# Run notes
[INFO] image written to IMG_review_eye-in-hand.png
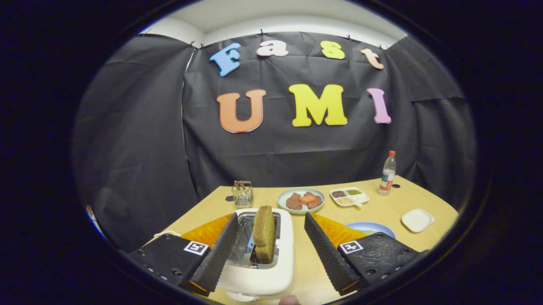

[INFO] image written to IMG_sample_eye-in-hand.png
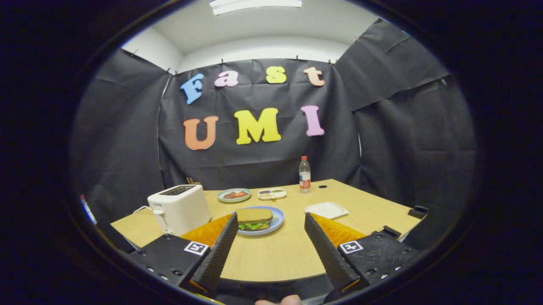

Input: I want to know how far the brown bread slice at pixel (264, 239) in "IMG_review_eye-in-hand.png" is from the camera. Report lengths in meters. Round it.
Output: 0.12
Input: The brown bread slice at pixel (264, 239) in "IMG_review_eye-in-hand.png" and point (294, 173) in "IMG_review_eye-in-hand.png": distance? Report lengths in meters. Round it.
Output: 0.72
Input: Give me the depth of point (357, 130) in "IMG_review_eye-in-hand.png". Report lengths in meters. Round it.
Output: 0.77
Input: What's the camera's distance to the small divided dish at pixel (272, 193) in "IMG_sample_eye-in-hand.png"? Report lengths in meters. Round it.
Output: 0.74
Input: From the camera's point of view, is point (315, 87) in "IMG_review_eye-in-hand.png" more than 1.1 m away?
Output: no
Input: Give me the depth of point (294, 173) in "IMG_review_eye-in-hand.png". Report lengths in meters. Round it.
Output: 0.83
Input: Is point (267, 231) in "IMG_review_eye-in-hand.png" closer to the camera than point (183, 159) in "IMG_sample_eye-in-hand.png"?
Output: yes
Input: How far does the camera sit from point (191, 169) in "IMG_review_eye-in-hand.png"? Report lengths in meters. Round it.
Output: 0.79
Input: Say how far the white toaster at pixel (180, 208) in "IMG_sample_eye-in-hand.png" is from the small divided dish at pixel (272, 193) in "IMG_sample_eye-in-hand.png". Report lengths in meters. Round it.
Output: 0.53
